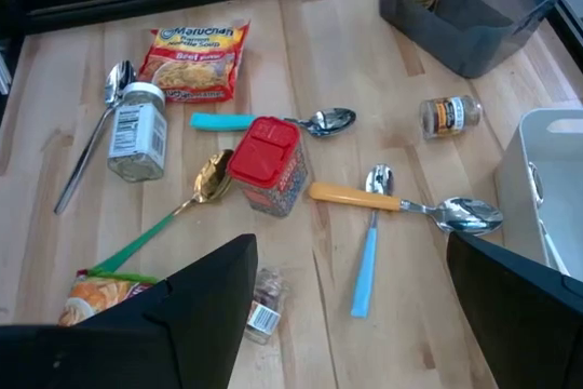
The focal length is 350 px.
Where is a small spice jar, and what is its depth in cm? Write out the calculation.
Position in the image: (449, 113)
Edges: (421, 120), (480, 111)
Size in pixels = √((480 - 421)² + (120 - 111)²) = 60 px
Actual size ≈ 6.2 cm
Depth = focal length · actual size / size in pixels = 350 · 6.2 / 60 = 36.2 cm
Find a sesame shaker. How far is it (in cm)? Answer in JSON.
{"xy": [135, 129], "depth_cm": 37.4}
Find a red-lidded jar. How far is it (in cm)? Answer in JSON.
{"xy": [271, 162], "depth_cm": 30.3}
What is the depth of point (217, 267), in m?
0.081
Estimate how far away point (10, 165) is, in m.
0.414
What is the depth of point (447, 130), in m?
0.374
